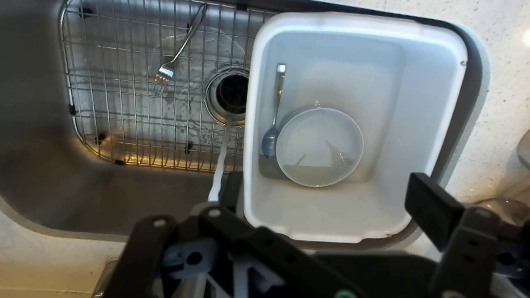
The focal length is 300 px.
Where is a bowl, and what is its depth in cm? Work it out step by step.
Pixel: (319, 146)
Opposite edges: (280, 130), (358, 164)
Apparent span = sqrt((358 - 280)**2 + (164 - 130)**2) = 85 px
True span ~ 17.6 cm
Depth = focal length * true span / apparent span = 300 * 17.6 / 85 = 62.1 cm
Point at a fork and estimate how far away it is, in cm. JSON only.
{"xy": [178, 54], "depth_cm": 58.5}
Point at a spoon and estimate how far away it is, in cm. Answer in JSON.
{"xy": [275, 112], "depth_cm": 62.1}
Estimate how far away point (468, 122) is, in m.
0.446
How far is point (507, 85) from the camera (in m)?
0.412
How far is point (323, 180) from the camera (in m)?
0.643
